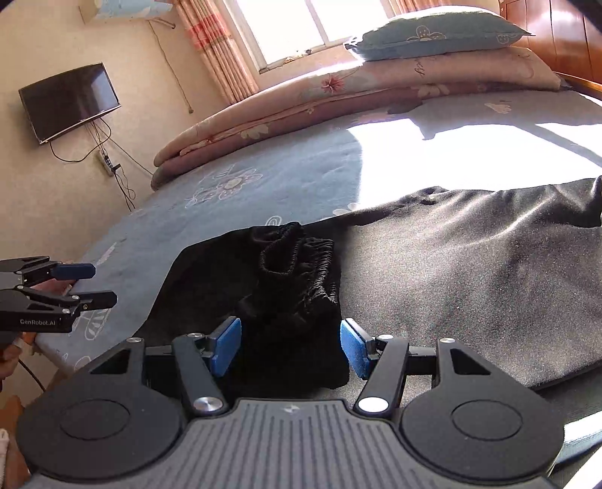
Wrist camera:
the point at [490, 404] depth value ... 47 millimetres
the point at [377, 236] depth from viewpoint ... 292 millimetres
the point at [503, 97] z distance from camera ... 565 millimetres
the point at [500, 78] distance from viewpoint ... 621 millimetres
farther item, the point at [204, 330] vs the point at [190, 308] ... the point at [190, 308]
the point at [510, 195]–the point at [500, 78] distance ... 841 millimetres
